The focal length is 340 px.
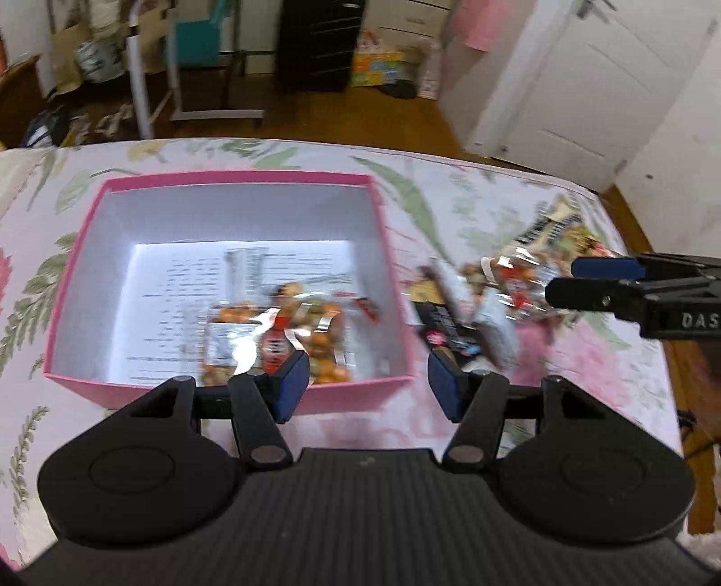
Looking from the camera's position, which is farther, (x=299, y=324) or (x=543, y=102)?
(x=543, y=102)

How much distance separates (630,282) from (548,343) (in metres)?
0.286

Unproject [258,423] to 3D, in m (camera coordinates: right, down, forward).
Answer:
(-0.025, 0.035, 0.073)

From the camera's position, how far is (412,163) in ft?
1.746

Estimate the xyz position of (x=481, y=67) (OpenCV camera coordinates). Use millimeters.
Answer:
(502, -910, 1179)

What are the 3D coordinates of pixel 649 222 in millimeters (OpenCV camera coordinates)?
(1518, -302, 1293)

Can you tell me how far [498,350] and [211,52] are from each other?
1.507 meters

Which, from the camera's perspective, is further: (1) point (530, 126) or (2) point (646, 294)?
(1) point (530, 126)

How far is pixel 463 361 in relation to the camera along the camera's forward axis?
0.342m

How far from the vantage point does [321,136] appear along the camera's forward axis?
1234mm

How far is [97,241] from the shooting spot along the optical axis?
0.827ft

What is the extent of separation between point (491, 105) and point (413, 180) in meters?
0.991

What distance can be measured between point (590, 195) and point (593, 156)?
1.067 meters

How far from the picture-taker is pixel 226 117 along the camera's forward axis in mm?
1141

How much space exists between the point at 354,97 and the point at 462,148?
571 millimetres

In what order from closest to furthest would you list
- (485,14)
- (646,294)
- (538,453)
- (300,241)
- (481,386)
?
(538,453) < (481,386) < (646,294) < (300,241) < (485,14)

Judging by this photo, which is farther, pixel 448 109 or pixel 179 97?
pixel 448 109

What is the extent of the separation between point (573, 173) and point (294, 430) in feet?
5.970

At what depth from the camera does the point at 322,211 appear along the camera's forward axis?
0.358 m

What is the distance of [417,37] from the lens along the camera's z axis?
4.632 feet

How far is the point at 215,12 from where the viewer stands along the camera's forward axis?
37.75 inches

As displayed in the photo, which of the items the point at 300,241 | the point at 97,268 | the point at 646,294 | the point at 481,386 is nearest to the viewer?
the point at 481,386

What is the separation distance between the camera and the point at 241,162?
455 millimetres
